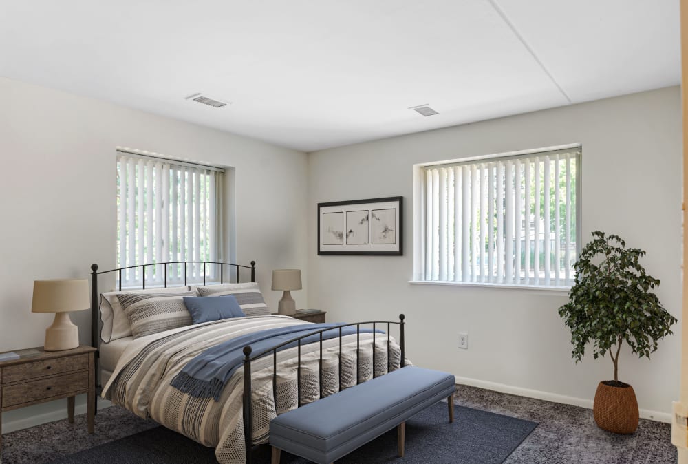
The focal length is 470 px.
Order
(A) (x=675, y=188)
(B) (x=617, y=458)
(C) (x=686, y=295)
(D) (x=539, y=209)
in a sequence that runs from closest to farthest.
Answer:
(C) (x=686, y=295) < (B) (x=617, y=458) < (A) (x=675, y=188) < (D) (x=539, y=209)

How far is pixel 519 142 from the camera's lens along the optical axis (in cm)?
414

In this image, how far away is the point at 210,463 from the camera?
268cm

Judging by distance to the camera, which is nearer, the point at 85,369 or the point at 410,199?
the point at 85,369

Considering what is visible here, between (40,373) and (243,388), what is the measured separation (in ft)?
4.83

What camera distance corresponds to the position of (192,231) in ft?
15.0

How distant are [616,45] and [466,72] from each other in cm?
87

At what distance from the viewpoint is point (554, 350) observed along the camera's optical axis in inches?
153

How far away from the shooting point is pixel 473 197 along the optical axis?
180 inches

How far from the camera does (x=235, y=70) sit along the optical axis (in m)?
3.11

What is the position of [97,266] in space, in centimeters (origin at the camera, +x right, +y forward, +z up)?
(-187, 358, -26)

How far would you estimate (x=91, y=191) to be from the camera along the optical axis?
3686 mm

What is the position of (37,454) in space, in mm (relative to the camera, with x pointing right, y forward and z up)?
(-1829, 2814, -1328)

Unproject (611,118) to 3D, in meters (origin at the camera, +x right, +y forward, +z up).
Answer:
(2.09, 3.68, 0.89)

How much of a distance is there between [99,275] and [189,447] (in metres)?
1.59

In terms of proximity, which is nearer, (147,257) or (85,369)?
(85,369)

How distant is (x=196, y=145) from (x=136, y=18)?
2.07m

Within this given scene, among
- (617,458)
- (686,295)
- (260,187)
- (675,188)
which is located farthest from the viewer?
(260,187)

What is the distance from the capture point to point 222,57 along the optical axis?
2.90m

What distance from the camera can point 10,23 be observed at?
2455 millimetres

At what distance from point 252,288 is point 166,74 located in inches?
80.9

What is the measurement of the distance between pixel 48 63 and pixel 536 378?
14.1 feet

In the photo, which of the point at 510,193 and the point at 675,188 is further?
the point at 510,193
